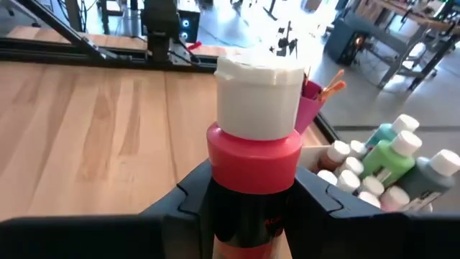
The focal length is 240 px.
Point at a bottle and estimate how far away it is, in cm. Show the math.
Location: (389, 161)
Endpoints: (375, 175), (415, 135)
Size in pixels = sqrt((415 - 375)^2 + (175 - 135)^2) = 57 px
Actual size: about 7.3 cm
Distance from the camera = focal length * actual size / size in pixels = 240 * 7.3 / 57 = 30.7 cm
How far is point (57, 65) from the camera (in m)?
0.533
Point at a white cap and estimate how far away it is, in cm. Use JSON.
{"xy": [444, 162], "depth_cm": 28.9}
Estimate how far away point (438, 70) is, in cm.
397.0
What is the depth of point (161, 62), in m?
0.602
